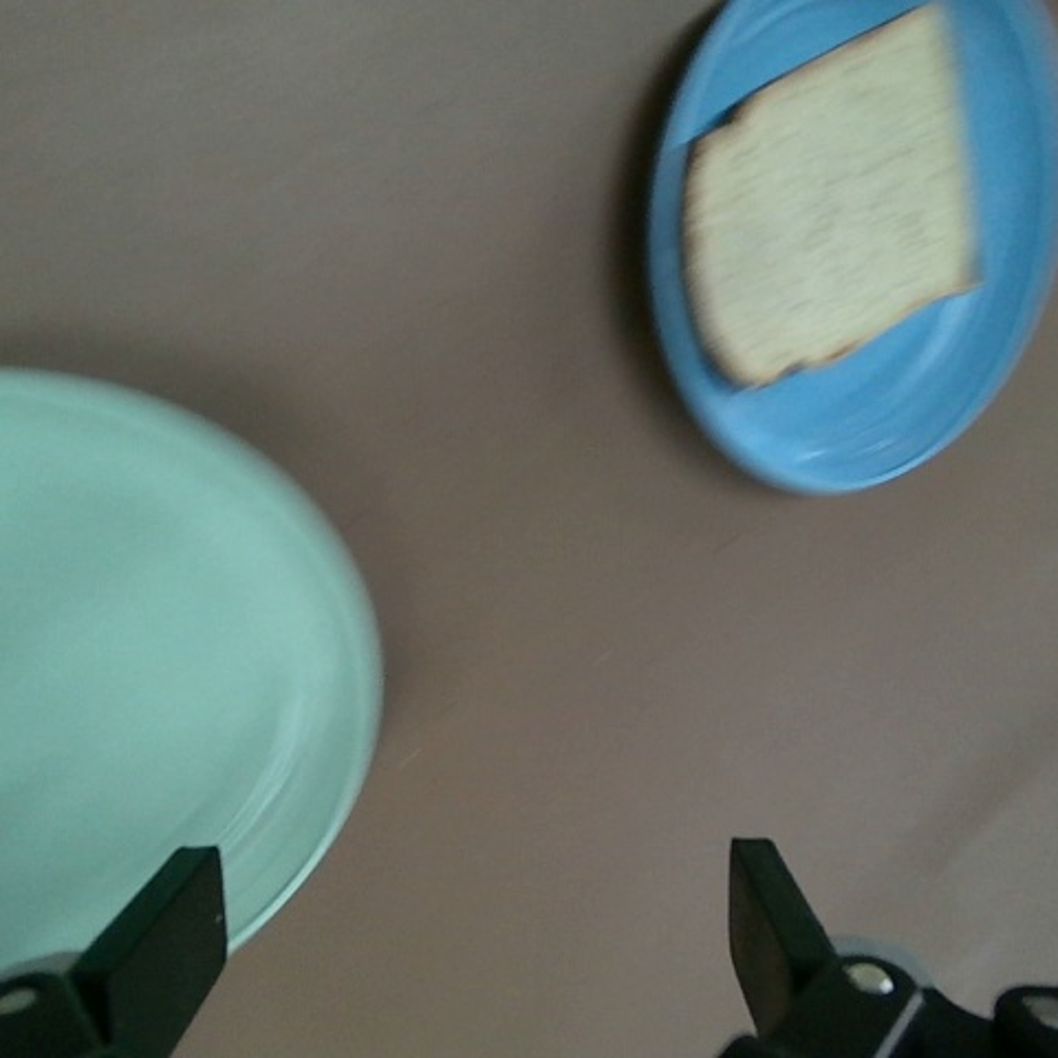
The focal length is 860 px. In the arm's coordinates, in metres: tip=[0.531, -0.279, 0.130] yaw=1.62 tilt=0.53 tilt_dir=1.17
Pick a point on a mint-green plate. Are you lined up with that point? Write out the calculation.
Mint-green plate: pixel (47, 664)
Where the gripper would land: (312, 624)
Gap right in the image ≈ -0.076 m
Gap up in the image ≈ 0.001 m
Image right, in the arm's axes = (cos(yaw), sin(yaw)) = (cos(1.62), sin(1.62)) = (-0.049, 0.999)
Image up, in the arm's axes = (-sin(yaw), cos(yaw)) = (-0.999, -0.049)
Move = gap right · image right + gap up · image up = -0.076 · (-0.049, 0.999) + 0.001 · (-0.999, -0.049) = (0.003, -0.076) m
New position = tip + move = (0.531, -0.279) + (0.003, -0.076) = (0.534, -0.355) m
Distance to move = √(0.003² + (-0.076)²) = 0.076 m
Lined up (within 0.02 m)? 0.076 ≥ 0.02, so no
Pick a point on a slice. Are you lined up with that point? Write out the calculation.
Slice: pixel (827, 199)
Where the gripper would land: (312, 624)
Gap right in the image ≈ 0.194 m
Gap up in the image ≈ 0.131 m
Image right, in the arm's axes = (cos(yaw), sin(yaw)) = (cos(1.62), sin(1.62)) = (-0.049, 0.999)
Image up, in the arm's axes = (-sin(yaw), cos(yaw)) = (-0.999, -0.049)
Move = gap right · image right + gap up · image up = 0.194 · (-0.049, 0.999) + 0.131 · (-0.999, -0.049) = (-0.140, 0.187) m
New position = tip + move = (0.531, -0.279) + (-0.140, 0.187) = (0.391, -0.092) m
Distance to move = √((-0.140)² + 0.187²) = 0.234 m
Lined up (within 0.02 m)? 0.234 ≥ 0.02, so no
